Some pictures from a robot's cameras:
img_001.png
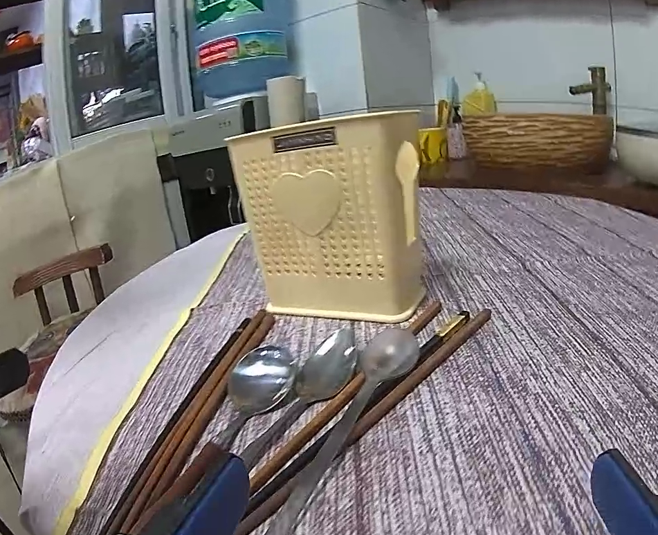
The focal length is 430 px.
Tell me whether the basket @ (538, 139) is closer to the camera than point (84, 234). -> Yes
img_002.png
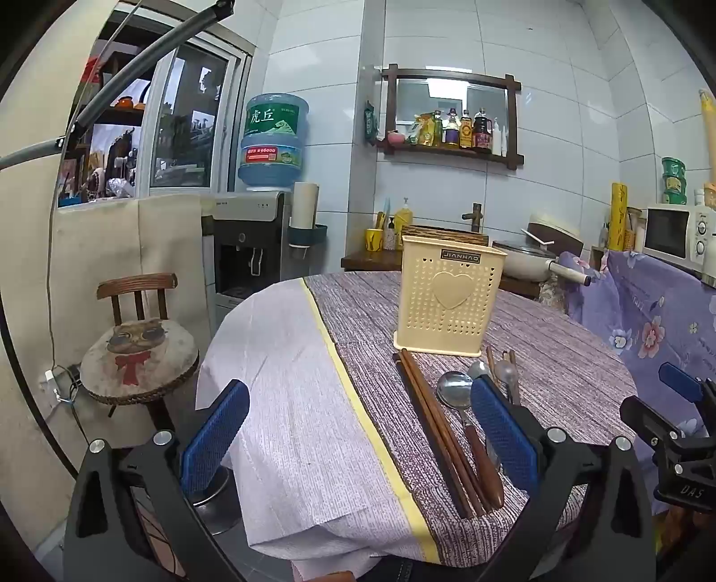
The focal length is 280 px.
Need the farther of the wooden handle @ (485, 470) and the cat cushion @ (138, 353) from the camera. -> The cat cushion
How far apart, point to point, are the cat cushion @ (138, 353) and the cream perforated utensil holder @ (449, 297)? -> About 61.3 centimetres
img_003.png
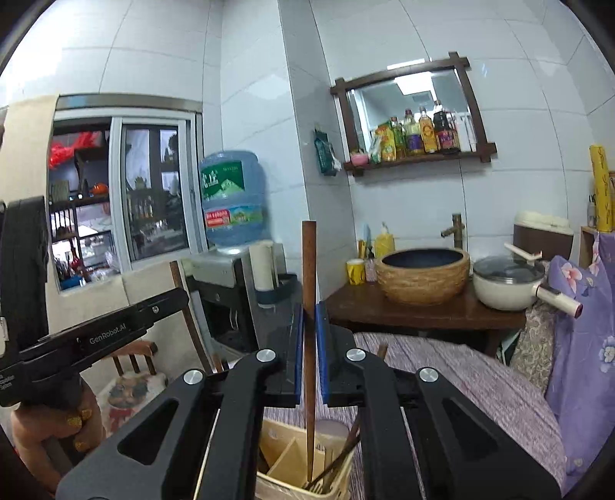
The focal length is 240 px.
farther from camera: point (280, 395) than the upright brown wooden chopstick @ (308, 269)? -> No
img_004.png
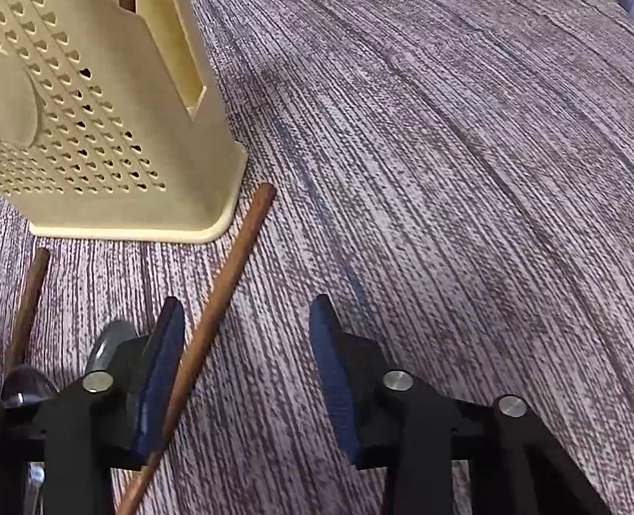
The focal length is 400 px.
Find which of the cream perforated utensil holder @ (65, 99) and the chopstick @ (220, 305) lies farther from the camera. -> The chopstick
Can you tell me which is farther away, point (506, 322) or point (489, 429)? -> Point (506, 322)
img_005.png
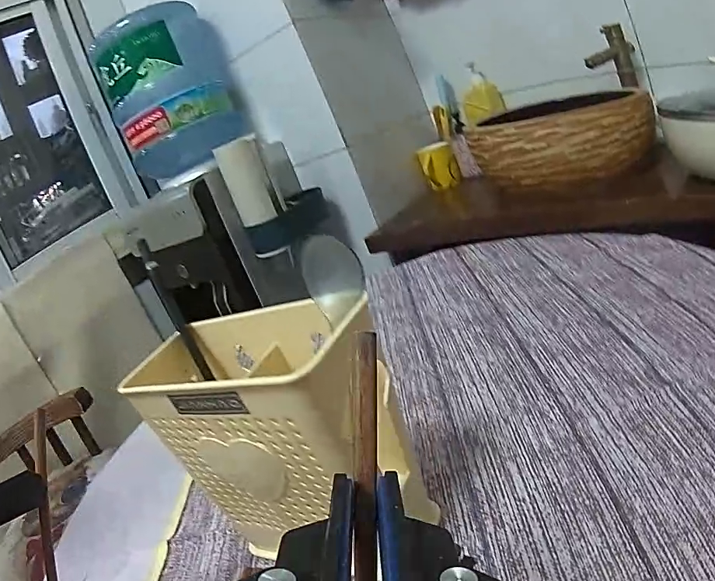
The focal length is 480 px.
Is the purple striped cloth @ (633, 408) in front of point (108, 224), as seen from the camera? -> Yes
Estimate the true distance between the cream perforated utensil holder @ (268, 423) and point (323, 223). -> About 91.3 centimetres
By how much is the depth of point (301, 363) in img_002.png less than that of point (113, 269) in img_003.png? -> 42.2 centimetres
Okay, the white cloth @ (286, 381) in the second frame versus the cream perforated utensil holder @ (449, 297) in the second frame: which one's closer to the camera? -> The white cloth
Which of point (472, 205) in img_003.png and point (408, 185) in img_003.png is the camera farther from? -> Point (408, 185) in img_003.png
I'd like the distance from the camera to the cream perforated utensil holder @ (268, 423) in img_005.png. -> About 19.7 centimetres
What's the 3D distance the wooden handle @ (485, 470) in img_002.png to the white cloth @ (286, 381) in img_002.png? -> About 21.9 centimetres
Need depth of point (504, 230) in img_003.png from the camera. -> About 79.2 centimetres
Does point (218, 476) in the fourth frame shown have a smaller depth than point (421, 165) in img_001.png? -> Yes
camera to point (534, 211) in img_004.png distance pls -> About 15.6 centimetres
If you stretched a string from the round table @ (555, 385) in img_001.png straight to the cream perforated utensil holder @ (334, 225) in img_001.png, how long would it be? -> About 18.5 centimetres
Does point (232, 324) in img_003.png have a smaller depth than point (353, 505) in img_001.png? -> No
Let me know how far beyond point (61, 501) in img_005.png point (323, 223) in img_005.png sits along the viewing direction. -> About 43.5 centimetres
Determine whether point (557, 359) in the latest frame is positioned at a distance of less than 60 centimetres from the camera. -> Yes
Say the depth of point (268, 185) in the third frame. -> About 98.9 centimetres
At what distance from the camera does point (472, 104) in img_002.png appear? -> About 108.7 centimetres
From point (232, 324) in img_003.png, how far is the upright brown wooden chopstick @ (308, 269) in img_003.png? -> About 91.2 centimetres
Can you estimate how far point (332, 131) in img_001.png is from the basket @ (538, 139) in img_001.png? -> About 68.6 centimetres
